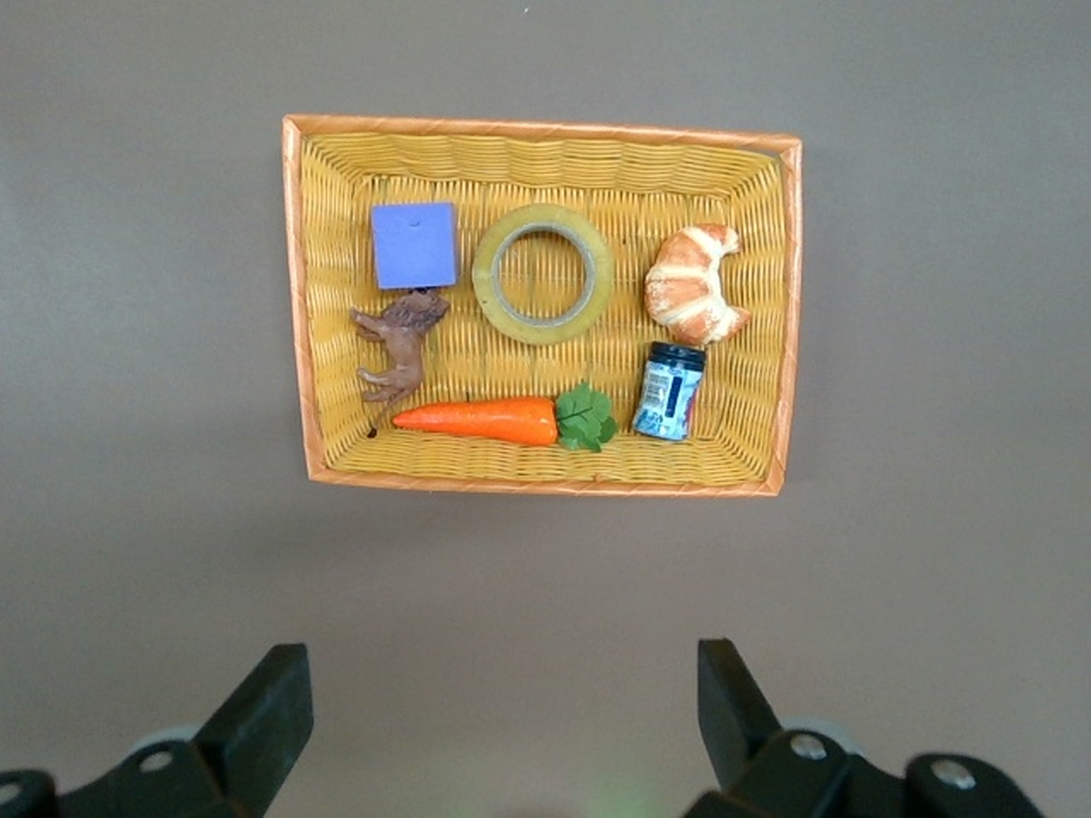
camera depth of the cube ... 50.0 centimetres
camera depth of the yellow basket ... 52.5 centimetres
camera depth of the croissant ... 52.5 centimetres
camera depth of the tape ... 56.6 centimetres
